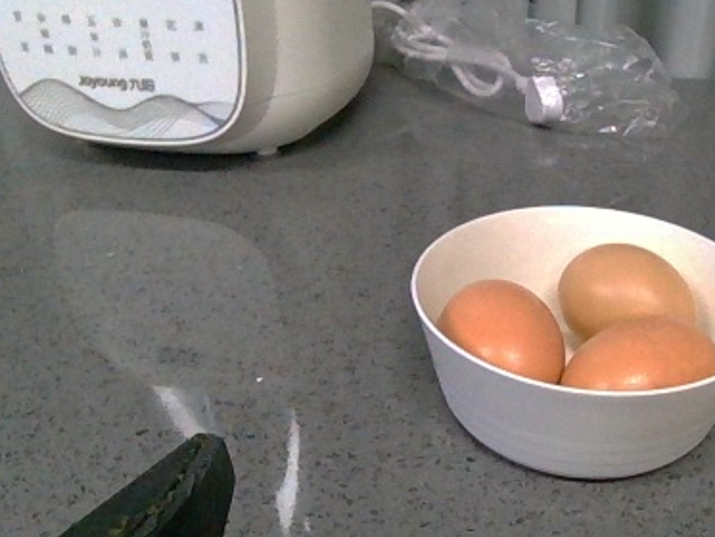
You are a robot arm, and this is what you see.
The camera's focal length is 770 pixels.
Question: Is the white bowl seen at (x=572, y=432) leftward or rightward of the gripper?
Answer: right

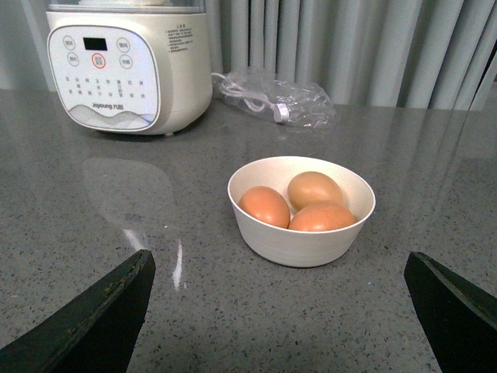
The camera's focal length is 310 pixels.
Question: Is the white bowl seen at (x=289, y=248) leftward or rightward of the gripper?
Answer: right

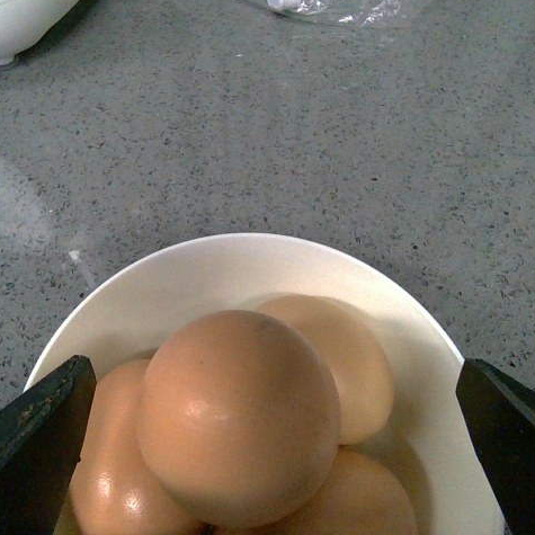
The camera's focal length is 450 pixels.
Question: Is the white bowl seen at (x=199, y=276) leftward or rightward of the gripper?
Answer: left

